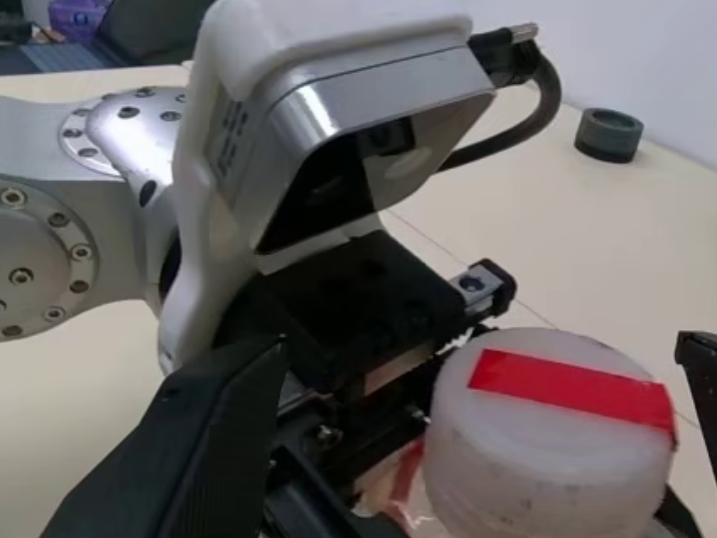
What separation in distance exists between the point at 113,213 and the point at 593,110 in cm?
62.3

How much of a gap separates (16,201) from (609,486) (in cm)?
16.0

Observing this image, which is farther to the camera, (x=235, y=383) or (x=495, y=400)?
(x=495, y=400)

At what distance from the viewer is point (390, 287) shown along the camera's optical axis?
15.5 cm

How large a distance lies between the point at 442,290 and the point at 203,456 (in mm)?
96

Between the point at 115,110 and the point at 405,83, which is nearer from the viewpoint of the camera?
the point at 405,83

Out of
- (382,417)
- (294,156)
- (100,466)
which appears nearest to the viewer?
(100,466)

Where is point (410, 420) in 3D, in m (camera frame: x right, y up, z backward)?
(0.012, -0.036, -0.157)

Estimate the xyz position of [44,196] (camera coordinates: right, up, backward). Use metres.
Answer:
(-0.082, 0.019, -0.182)

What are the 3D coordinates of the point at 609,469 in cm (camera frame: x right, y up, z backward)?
(3.8, -3.0, -9.7)

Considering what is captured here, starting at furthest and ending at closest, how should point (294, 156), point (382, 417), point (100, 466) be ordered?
1. point (382, 417)
2. point (294, 156)
3. point (100, 466)

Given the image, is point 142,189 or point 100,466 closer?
point 100,466

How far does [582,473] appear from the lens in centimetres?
9.6

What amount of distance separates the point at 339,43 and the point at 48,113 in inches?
5.45

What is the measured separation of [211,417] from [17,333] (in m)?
0.155

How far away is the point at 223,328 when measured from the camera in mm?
167

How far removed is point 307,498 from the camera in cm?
12.7

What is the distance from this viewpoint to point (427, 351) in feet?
0.489

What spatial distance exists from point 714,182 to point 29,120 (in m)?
0.648

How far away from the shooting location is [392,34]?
0.357 ft

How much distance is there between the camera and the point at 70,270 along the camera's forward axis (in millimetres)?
197

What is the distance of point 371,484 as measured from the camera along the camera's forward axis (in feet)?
0.461

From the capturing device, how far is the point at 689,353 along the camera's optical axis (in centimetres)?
9.7
